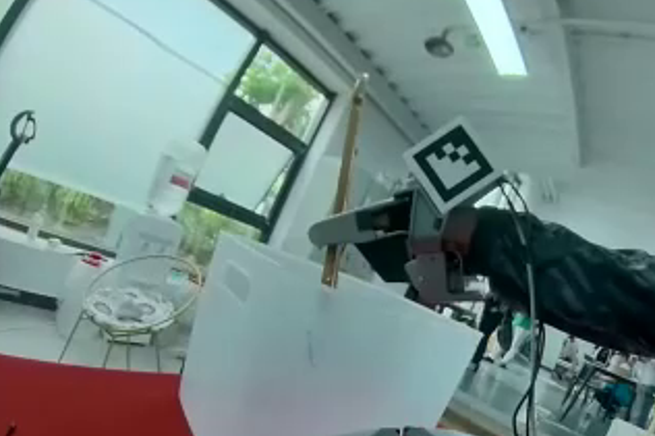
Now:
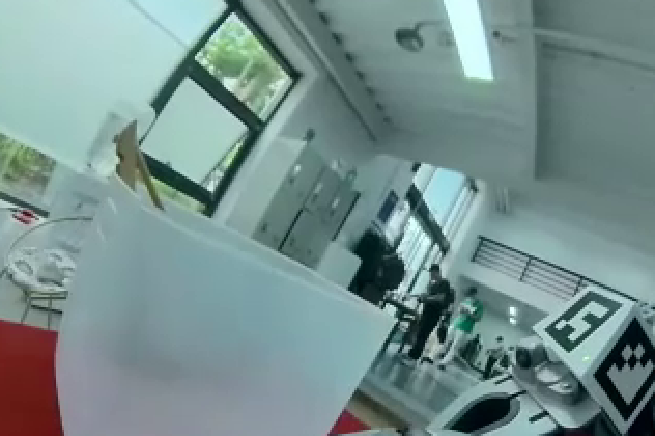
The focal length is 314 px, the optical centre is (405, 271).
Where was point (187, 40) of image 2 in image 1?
[223, 76]
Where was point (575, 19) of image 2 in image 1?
[600, 4]
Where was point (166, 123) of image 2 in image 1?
[216, 157]
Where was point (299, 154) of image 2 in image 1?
[345, 171]
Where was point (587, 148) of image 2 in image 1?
[630, 129]
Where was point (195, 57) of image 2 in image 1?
[234, 91]
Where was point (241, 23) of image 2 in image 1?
[271, 52]
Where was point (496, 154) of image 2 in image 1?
[539, 146]
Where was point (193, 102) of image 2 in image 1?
[238, 134]
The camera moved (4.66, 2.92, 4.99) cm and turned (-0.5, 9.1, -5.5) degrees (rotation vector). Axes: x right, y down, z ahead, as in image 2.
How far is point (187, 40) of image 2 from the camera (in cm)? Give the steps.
In image 1: (223, 76)
Lens distortion: too large to triangulate
Estimated depth ≈ 194.6 cm
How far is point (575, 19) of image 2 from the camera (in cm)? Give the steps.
In image 1: (600, 4)
Lens distortion: too large to triangulate
Estimated depth ≈ 148.6 cm
